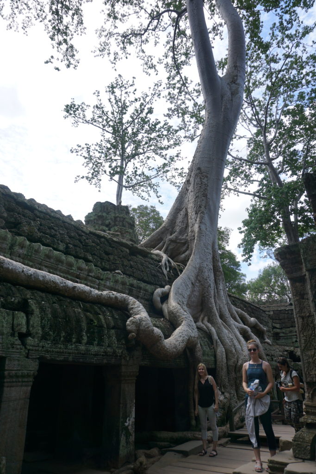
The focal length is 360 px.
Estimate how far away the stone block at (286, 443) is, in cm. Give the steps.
Edges: (281, 437), (281, 451)
Real size ~ 13.2 cm
Apparent size = 451 - 437 = 14 px
Distance from the camera = focal length * real size / apparent size = 360 * 13.2 / 14 = 339.4 cm
